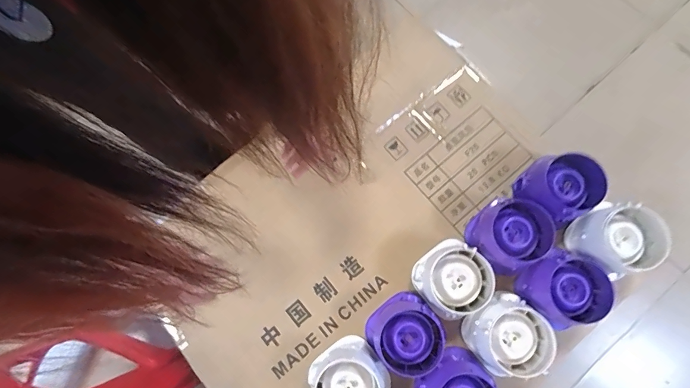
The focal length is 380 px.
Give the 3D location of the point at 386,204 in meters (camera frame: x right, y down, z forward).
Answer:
(0.091, 0.022, 0.816)

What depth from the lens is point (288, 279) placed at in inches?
31.29

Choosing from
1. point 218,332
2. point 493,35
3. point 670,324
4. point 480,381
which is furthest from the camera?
point 493,35

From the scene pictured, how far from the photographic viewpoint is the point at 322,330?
0.770 m

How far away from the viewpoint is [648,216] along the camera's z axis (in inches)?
27.86

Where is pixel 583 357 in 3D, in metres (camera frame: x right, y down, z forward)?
(0.636, 0.438, 1.001)

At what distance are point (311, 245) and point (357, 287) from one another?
129 millimetres

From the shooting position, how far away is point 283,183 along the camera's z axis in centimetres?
80.7

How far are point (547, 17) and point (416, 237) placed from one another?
2.866 ft

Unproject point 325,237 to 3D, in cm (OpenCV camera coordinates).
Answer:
(-4.1, 9.2, 80.4)

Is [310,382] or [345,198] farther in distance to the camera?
[345,198]

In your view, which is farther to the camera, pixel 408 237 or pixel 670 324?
pixel 670 324

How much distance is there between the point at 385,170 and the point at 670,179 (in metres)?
1.364

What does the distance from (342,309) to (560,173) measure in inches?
20.25

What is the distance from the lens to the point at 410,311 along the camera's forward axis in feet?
2.351

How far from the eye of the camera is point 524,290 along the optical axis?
0.738 meters

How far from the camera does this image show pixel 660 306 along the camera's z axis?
99.5 centimetres

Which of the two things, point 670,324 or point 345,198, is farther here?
point 670,324

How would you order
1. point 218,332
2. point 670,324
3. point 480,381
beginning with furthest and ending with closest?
point 670,324
point 218,332
point 480,381

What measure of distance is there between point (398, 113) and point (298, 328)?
51.6cm

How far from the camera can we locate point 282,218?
0.808 meters

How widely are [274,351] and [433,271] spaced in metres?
0.356

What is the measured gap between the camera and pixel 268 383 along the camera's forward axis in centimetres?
74.8
